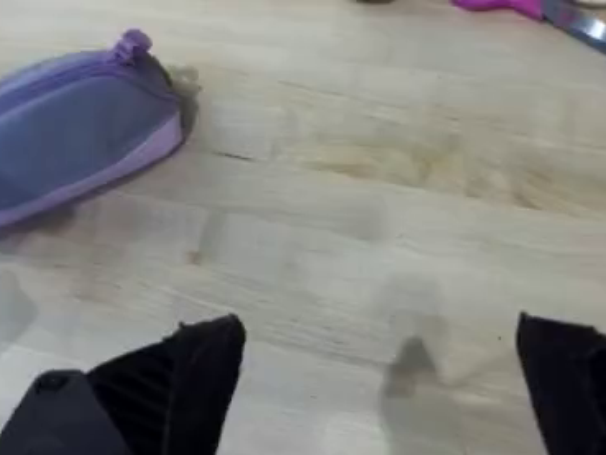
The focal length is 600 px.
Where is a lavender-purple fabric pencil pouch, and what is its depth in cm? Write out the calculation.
Position in the image: (76, 122)
Edges: (2, 80), (57, 205)
Apparent size = √((57 − 2)² + (205 − 80)²) = 137 px
Actual size ≈ 10.4 cm
Depth = focal length × actual size ÷ apparent size = 600 × 10.4 ÷ 137 = 45.5 cm
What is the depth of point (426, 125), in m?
0.448
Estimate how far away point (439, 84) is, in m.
0.451
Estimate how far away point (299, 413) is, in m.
0.435
